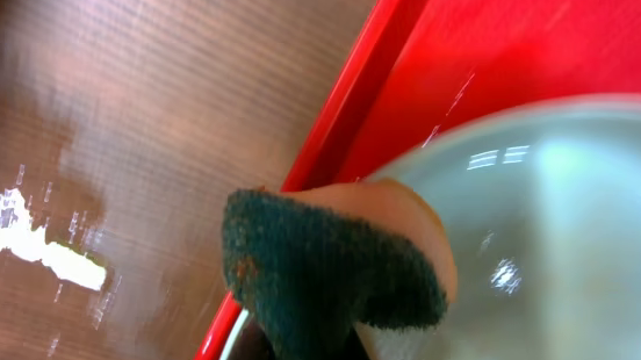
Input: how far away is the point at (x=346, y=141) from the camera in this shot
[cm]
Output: 10.4 cm
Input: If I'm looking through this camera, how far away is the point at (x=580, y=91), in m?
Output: 0.107 m
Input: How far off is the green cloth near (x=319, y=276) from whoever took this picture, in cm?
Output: 6.4 cm
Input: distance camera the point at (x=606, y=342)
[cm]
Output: 12.6 cm
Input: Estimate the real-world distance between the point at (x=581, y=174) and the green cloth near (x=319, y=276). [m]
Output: 0.089 m
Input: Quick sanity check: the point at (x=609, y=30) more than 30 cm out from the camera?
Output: no
